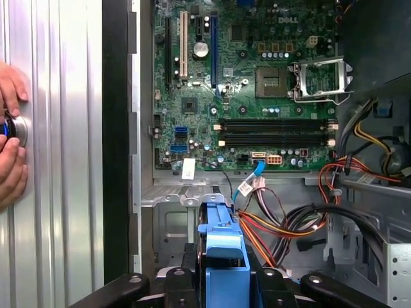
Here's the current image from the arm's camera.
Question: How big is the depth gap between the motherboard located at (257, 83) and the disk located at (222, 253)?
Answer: 21.5 centimeters.

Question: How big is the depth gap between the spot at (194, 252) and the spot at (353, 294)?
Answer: 4.1 centimeters.

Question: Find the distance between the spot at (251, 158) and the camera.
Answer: About 33.6 centimeters.

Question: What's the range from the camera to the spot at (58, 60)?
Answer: Close to 36.0 centimeters.

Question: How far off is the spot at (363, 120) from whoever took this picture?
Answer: Roughly 34.6 centimeters from the viewpoint.

